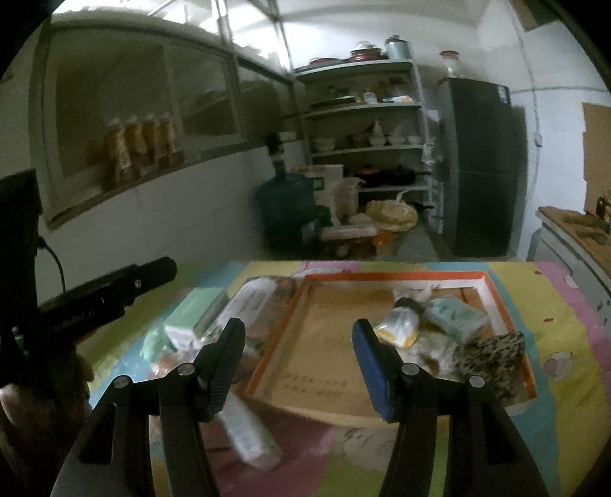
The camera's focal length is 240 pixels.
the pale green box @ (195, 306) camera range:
11.9 inches
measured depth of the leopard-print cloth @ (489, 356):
6.6 inches
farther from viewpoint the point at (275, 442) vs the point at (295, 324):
The point at (295, 324)
